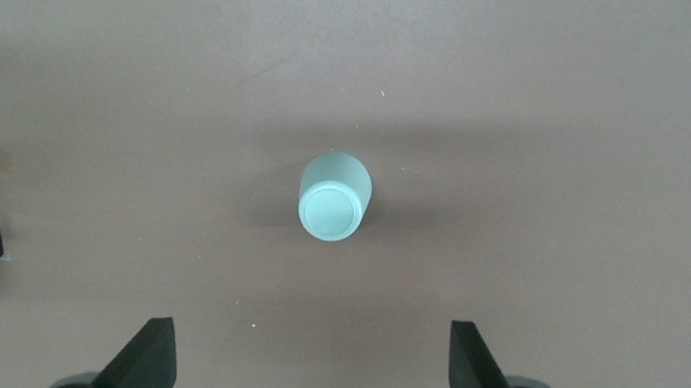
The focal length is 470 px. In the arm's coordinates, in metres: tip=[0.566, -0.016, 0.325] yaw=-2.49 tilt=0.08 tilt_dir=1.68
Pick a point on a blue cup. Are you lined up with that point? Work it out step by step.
Blue cup: at (336, 185)
Going straight down, the gripper lands at: (347, 169)
Offset right in the image ≈ -0.008 m
Offset up in the image ≈ -0.007 m
Image right, in the arm's axes = (cos(yaw), sin(yaw)) = (cos(-2.49), sin(-2.49)) = (-0.795, -0.606)
Image up, in the arm's axes = (-sin(yaw), cos(yaw)) = (0.606, -0.795)
Move = offset right × image right + offset up × image up = -0.008 × (-0.795, -0.606) + (-0.007) × (0.606, -0.795) = (0.002, 0.010) m
New position = tip + move = (0.566, -0.016) + (0.002, 0.010) = (0.568, -0.006) m
Distance to move = √(0.002² + 0.010²) = 0.010 m
Lined up (within 0.02 m)? 0.010 < 0.02, so yes
